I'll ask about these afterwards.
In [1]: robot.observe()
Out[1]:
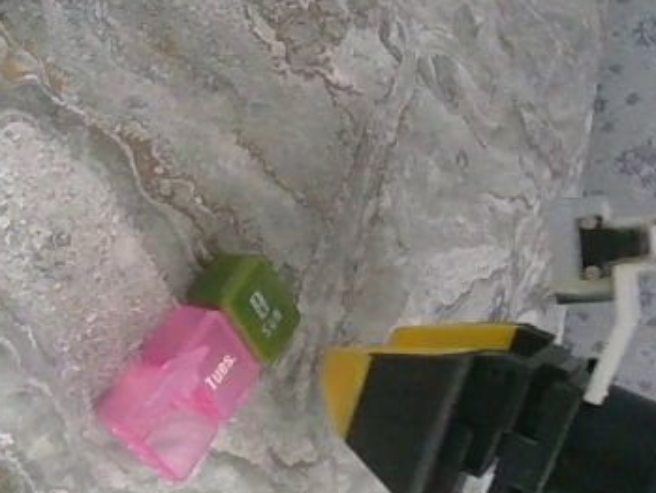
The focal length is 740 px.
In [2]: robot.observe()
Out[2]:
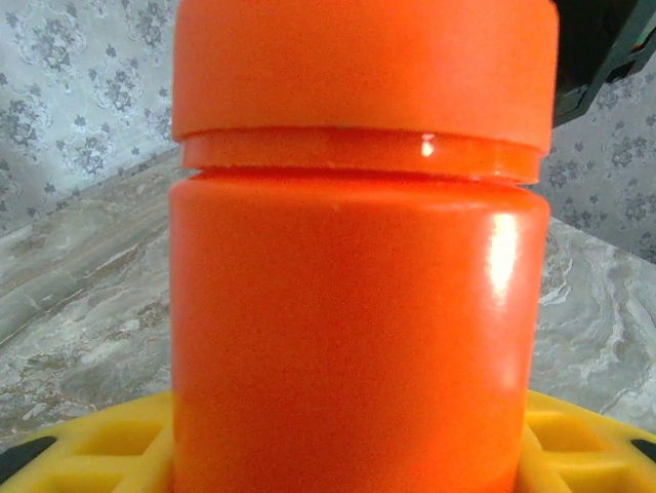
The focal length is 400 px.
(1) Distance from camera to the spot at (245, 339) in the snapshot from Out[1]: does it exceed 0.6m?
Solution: no
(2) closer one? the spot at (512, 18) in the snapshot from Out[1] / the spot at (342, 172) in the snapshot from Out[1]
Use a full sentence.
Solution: Of the two, the spot at (512, 18) in the snapshot from Out[1] and the spot at (342, 172) in the snapshot from Out[1], the one nearest the camera is the spot at (342, 172) in the snapshot from Out[1].
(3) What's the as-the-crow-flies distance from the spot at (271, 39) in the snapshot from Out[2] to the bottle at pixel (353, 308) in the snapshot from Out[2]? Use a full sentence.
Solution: The bottle at pixel (353, 308) in the snapshot from Out[2] lies at a distance from the spot at (271, 39) in the snapshot from Out[2] of about 0.031m.
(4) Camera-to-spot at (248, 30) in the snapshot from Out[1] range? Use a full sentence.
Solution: Looking through the camera, the spot at (248, 30) in the snapshot from Out[1] is about 0.304m away.
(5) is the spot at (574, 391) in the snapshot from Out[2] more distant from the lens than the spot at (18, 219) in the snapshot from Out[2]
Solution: no
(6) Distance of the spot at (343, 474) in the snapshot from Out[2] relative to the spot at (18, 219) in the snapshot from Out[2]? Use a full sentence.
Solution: Taking depth into account, the spot at (18, 219) in the snapshot from Out[2] and the spot at (343, 474) in the snapshot from Out[2] are 0.545m apart.
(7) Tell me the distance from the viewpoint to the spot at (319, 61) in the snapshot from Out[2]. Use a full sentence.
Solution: The distance between the lens and the spot at (319, 61) in the snapshot from Out[2] is 0.043m.
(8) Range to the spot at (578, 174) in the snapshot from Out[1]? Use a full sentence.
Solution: The spot at (578, 174) in the snapshot from Out[1] appears at a camera distance of 0.636m.
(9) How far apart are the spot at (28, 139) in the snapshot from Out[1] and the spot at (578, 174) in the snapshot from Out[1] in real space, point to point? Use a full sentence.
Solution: The real-world distance between the spot at (28, 139) in the snapshot from Out[1] and the spot at (578, 174) in the snapshot from Out[1] is approximately 0.508m.
